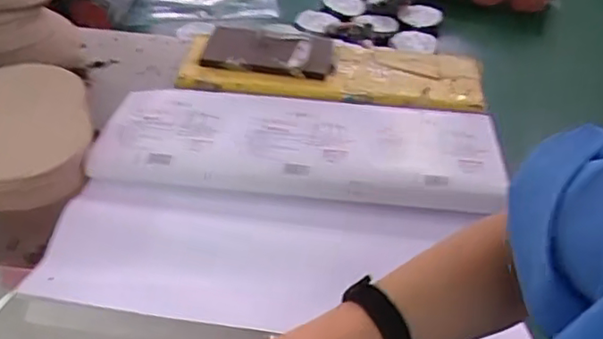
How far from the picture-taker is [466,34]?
2.02 metres

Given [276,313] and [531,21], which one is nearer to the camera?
[276,313]

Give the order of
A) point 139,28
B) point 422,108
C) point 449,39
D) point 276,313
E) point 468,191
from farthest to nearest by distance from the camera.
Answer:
point 139,28, point 449,39, point 422,108, point 468,191, point 276,313

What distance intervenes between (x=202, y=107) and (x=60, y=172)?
0.645 feet

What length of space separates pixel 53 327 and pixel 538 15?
6.414 feet

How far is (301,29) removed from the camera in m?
2.11

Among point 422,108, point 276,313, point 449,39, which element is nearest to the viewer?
point 276,313

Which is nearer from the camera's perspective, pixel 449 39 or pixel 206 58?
pixel 206 58

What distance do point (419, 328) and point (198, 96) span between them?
479 millimetres

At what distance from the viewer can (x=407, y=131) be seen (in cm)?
76.5

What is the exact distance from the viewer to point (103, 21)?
7.074 feet

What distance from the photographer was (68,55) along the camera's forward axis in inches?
36.48

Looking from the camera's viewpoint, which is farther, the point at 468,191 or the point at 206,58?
the point at 206,58

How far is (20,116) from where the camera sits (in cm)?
69.0

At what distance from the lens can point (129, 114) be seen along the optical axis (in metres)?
0.78

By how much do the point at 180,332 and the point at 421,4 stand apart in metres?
1.83

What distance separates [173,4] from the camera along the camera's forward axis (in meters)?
2.32

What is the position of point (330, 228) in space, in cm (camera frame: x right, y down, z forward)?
(3.2, 6.6, 68.1)

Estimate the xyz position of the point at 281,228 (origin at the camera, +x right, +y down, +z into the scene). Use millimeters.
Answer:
(-22, 65, 670)

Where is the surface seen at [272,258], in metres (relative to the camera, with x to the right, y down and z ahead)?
(-0.030, 0.092, 0.632)

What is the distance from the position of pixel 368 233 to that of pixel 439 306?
23.3 centimetres

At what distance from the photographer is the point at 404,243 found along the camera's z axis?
2.194ft

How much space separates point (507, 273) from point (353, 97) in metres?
0.41
